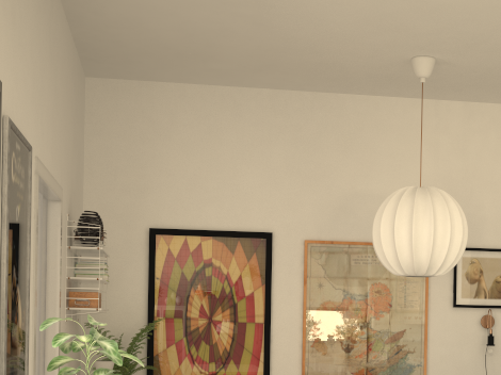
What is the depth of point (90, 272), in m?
5.475
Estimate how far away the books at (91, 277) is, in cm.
549.5
